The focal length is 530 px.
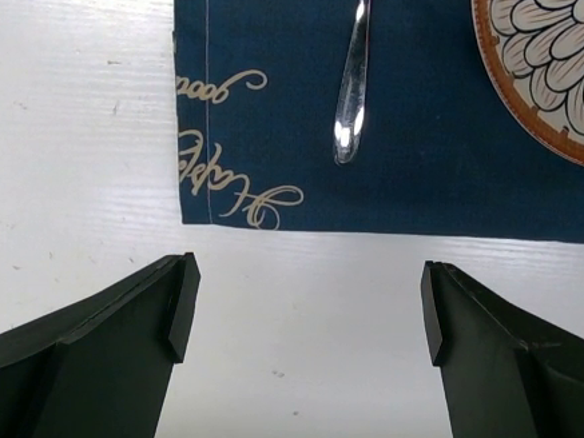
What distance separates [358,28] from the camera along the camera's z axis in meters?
0.27

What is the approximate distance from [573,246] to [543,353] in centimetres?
28.4

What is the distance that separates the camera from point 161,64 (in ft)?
0.95

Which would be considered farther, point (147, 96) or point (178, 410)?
point (178, 410)

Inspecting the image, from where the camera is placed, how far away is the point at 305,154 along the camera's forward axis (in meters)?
0.30

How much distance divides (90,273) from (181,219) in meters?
0.07

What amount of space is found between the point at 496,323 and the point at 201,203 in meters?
0.25

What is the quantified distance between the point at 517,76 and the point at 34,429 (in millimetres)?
256

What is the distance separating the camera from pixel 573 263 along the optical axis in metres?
0.33

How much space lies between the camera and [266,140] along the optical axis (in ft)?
0.99

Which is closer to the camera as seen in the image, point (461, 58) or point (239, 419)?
point (461, 58)

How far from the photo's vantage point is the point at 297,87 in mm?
289

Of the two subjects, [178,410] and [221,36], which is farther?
[178,410]

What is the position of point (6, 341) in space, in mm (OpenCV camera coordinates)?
(-48, 20, 91)

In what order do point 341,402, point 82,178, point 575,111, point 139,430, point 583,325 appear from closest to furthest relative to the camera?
point 139,430, point 575,111, point 82,178, point 583,325, point 341,402

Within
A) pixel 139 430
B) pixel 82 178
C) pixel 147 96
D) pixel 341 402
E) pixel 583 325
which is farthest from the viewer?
pixel 341 402

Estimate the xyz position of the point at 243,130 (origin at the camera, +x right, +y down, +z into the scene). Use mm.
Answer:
(-27, -51, 301)

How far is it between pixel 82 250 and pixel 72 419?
0.893 feet

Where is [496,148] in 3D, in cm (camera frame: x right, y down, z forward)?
(11.8, -4.1, 29.6)

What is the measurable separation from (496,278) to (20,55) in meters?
0.31

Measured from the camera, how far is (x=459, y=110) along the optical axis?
0.29 metres

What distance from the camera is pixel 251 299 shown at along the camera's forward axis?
0.35 metres

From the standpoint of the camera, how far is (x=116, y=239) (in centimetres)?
33.9
